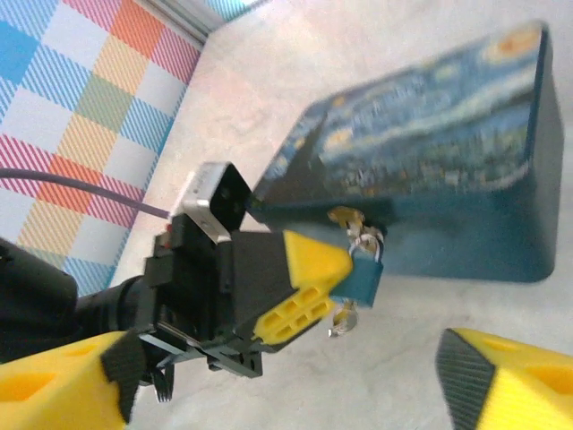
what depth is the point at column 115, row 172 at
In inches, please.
28.3 inches.
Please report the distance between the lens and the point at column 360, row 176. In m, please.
The point at column 360, row 176 sits about 0.194 metres away.
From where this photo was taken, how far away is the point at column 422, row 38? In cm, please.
About 33.6 centimetres from the camera.
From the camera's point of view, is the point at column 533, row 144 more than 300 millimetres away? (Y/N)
N
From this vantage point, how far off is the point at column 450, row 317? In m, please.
Roughly 0.238 metres from the viewpoint.
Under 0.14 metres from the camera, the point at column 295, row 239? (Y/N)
N
